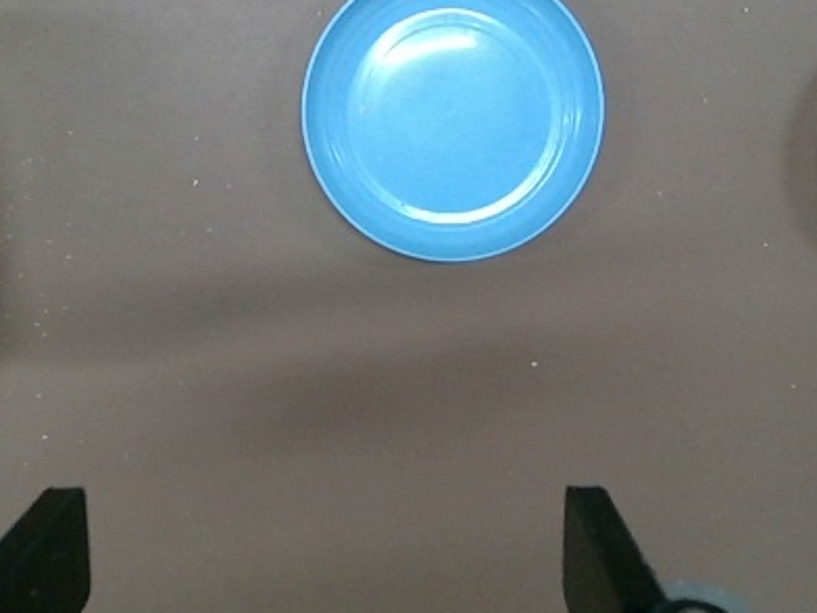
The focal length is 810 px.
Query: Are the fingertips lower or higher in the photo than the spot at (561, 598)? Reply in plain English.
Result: In the photo, the fingertips appear higher than the spot at (561, 598).
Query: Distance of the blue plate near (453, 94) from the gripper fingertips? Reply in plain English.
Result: The gap between the jaw tips and the blue plate is about 40.4 centimetres.
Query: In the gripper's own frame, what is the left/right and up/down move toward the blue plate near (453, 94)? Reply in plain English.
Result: In the gripper's own frame, pointing the fingers straight at the blue plate near (453, 94) calls for a shift of 5.9 centimetres right and 9.8 centimetres up.
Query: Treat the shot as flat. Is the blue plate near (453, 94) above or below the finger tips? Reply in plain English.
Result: In the shot, the blue plate near (453, 94) is above the finger tips.
